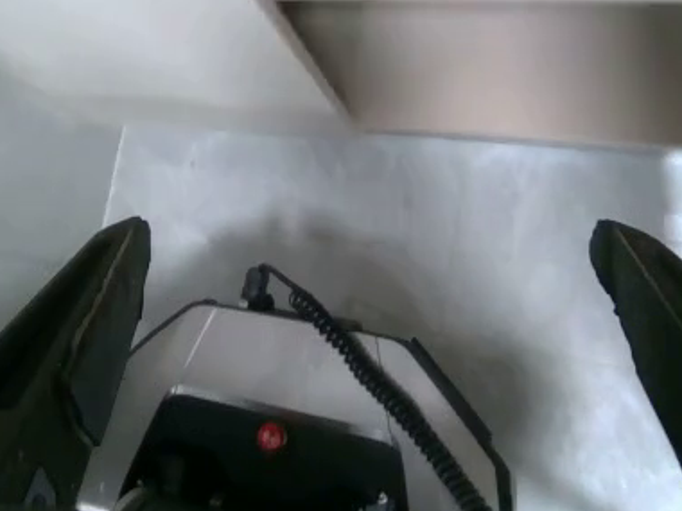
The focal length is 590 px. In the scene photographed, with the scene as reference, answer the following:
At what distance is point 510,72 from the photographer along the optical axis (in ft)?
2.147

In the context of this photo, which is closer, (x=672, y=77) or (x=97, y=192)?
(x=672, y=77)

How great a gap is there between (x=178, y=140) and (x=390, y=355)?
53.6 cm

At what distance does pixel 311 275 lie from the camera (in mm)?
834

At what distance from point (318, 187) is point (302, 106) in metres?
0.248

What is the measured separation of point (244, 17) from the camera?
0.415 metres

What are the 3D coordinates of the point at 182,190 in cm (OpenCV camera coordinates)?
(-24.7, -10.0, 90.1)

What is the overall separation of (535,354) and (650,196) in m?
0.239

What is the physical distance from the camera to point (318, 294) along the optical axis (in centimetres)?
82.8

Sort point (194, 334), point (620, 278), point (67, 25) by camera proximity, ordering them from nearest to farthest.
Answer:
point (620, 278) → point (67, 25) → point (194, 334)

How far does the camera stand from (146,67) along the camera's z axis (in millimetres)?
539

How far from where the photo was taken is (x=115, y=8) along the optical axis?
16.79 inches

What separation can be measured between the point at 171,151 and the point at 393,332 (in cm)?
44.6

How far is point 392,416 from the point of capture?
0.549m

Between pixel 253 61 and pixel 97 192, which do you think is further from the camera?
pixel 97 192

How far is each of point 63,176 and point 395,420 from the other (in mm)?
608

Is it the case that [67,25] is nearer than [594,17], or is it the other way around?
[67,25]

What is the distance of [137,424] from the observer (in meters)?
0.613

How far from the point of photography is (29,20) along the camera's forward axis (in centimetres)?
47.1

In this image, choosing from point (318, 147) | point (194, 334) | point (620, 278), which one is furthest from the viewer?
point (318, 147)

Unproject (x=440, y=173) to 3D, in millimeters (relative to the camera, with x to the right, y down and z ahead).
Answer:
(134, -112, 795)

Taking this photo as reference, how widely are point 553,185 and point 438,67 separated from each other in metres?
0.217

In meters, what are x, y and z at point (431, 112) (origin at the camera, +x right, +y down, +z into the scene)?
(0.103, -0.165, 0.672)
